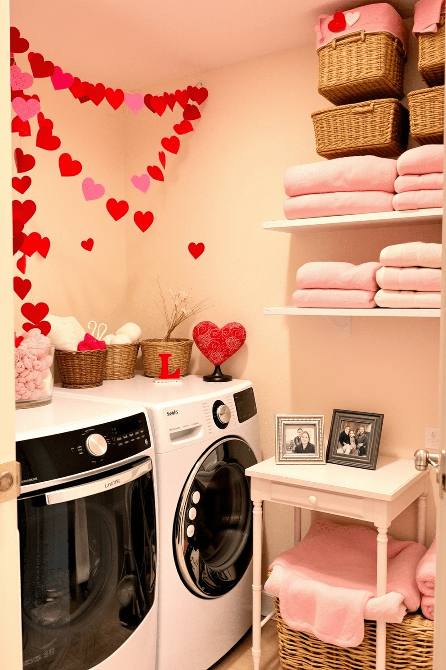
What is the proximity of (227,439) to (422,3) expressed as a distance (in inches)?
65.3

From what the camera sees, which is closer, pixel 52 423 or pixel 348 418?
pixel 52 423

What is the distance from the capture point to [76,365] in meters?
2.36

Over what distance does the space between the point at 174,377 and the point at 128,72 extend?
141 centimetres

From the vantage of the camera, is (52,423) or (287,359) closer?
(52,423)

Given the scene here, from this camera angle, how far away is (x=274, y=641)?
2.43m

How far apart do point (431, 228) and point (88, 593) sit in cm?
168

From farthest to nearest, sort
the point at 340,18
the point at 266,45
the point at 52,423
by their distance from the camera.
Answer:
the point at 266,45
the point at 340,18
the point at 52,423

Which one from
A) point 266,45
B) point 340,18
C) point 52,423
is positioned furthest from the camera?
point 266,45

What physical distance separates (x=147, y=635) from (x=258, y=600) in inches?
18.3

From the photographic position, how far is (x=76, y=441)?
66.1 inches

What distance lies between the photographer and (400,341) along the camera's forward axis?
7.45ft

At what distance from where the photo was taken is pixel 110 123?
2.92m

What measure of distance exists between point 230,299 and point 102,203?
802 millimetres

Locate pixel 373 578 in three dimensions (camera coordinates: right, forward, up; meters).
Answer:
(0.51, 1.99, -0.82)

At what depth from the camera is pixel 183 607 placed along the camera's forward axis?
81.3 inches

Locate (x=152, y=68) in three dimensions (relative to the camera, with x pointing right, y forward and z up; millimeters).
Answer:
(-320, 2672, 1203)

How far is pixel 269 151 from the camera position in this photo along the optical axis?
8.38 ft

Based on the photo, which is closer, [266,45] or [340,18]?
[340,18]

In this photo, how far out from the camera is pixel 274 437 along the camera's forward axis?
2.51 meters

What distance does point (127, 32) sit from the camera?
2273 millimetres

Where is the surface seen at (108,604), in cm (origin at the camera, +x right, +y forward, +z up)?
(-34, 177, -81)

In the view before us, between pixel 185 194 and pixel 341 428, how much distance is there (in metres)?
1.34
